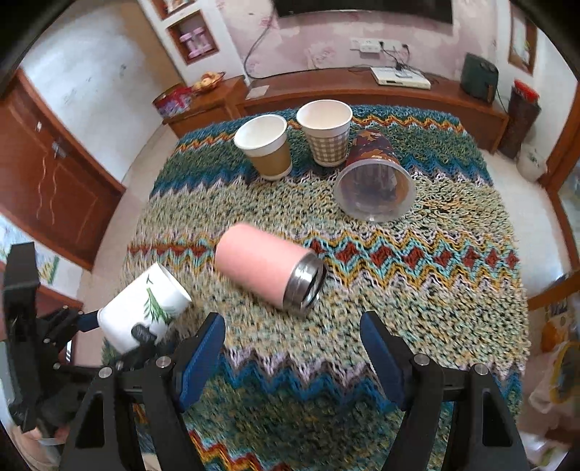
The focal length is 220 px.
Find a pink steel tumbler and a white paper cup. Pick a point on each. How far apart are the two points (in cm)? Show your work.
Pink steel tumbler: at (282, 272), depth ≈ 19.3 cm
White paper cup: at (156, 298), depth ≈ 16.0 cm
Offset across the image ≈ 10.8 cm
Depth offset = 19.3 - 16.0 = 3.3 cm
Distance = sqrt(offset across the image^2 + depth offset^2) = sqrt(10.8^2 + 3.3^2) = 11.3 cm
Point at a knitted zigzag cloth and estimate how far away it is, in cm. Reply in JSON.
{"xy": [293, 396], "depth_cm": 20.1}
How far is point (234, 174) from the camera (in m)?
0.355
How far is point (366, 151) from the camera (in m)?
0.215
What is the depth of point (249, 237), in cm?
21.7
